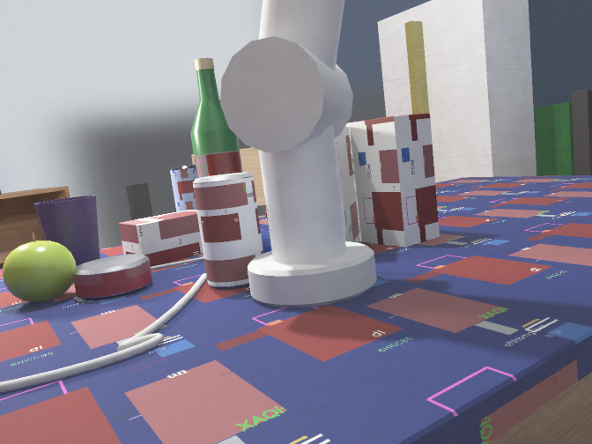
### Which is further off, the box at (395, 180) or the can at (228, 227)? Answer in JSON.
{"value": "box"}

### Which has more distance from the camera: the point at (294, 144) or the point at (47, 286)? Answer in JSON.
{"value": "point at (47, 286)"}

### Between the point at (294, 144) and the can at (228, 227), how far is it in inches? Roughly is fine. Answer in JSON.
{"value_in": 5}

